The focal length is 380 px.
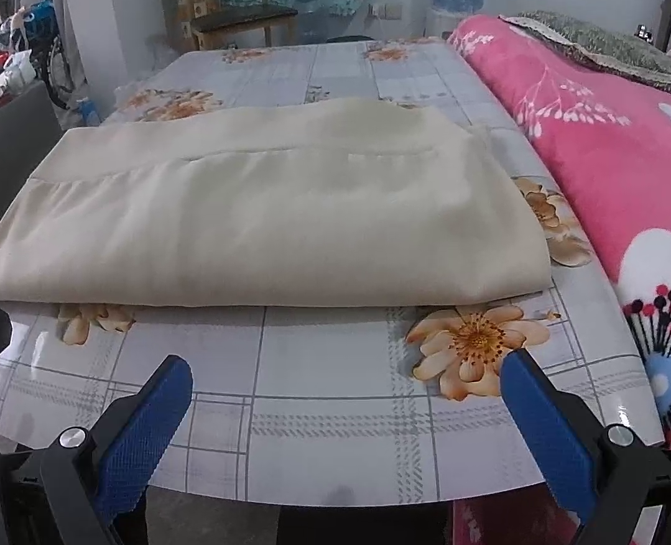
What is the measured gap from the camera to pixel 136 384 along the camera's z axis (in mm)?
214

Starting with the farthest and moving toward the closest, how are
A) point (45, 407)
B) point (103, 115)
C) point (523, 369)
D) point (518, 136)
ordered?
point (103, 115)
point (518, 136)
point (45, 407)
point (523, 369)

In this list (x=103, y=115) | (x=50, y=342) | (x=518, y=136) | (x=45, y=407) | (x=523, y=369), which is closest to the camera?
(x=523, y=369)

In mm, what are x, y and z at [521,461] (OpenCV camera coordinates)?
(100, 105, 173)

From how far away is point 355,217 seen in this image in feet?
0.790

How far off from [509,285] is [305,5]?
2008mm

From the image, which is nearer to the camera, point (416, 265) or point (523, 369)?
point (523, 369)

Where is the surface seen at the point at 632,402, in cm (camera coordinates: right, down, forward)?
(17.5, 8.0, 16.7)

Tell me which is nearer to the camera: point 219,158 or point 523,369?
point 523,369

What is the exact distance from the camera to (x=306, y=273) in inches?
8.91

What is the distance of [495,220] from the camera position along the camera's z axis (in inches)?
10.07

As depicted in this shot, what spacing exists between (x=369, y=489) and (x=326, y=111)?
0.309m

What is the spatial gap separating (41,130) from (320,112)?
1.474 metres

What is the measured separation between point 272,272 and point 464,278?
0.120 m

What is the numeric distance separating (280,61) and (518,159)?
0.474 m

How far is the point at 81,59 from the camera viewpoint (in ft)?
4.478

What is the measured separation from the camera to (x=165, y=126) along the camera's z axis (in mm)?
351

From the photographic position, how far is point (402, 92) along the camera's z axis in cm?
48.7

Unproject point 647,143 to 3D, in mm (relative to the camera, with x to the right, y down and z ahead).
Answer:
(402, -159, 349)

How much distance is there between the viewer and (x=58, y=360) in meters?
0.222

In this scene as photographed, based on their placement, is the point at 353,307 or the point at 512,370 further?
the point at 353,307

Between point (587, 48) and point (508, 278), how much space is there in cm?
63.2

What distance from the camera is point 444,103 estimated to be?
0.447 metres
